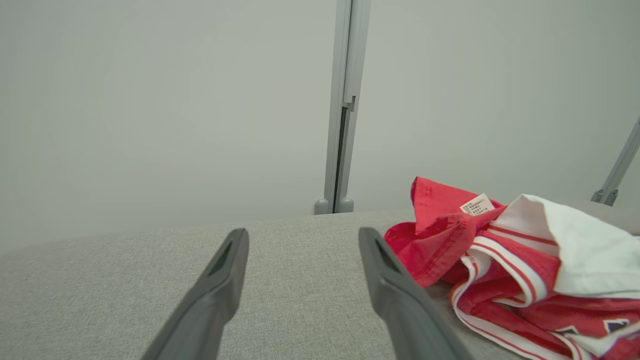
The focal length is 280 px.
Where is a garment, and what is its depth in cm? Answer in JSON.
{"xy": [525, 272], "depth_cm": 19.5}
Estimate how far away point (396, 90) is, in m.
0.66
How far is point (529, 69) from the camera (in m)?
0.69
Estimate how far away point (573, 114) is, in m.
0.79
